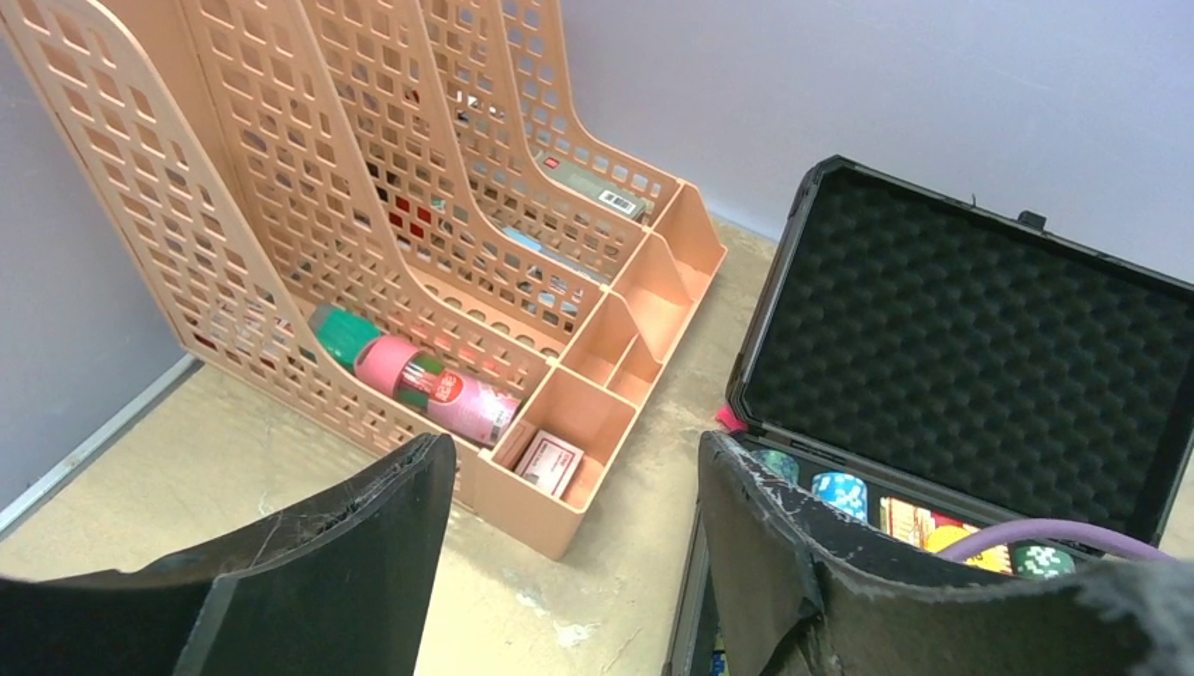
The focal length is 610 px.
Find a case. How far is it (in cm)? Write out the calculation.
Position in the image: (963, 366)
Edges: (932, 508), (1018, 218)
Size in pixels = √((1018 − 932)² + (508 − 218)²) = 302 px
Real size ≈ 22.2 cm
Distance = focal length × real size ÷ size in pixels = 610 × 22.2 ÷ 302 = 44.8 cm
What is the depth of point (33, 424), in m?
0.38
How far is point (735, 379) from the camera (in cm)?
45.2
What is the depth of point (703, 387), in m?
0.52
